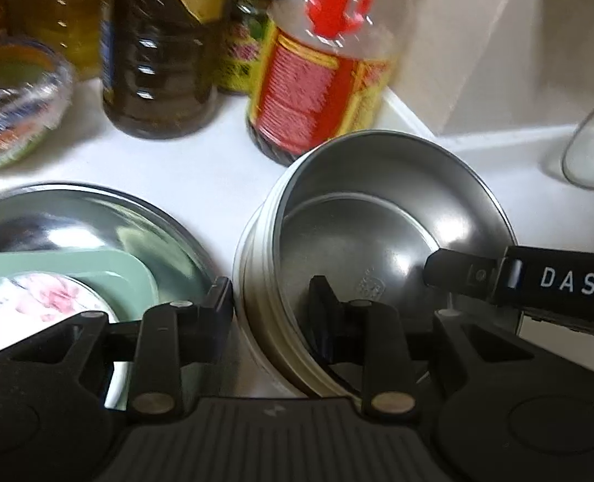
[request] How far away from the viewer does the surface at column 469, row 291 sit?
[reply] Approx. 0.162 meters.
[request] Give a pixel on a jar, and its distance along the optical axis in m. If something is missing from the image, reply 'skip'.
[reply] column 251, row 32, 0.349 meters
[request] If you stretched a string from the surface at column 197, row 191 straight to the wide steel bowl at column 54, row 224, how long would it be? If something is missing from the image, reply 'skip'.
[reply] Approx. 0.120 meters.
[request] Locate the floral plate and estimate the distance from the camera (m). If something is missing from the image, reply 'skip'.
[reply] column 26, row 311, 0.205 meters
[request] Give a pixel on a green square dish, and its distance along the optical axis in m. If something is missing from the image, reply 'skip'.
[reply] column 119, row 273, 0.240 meters
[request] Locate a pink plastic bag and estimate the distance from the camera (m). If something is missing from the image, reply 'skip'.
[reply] skip
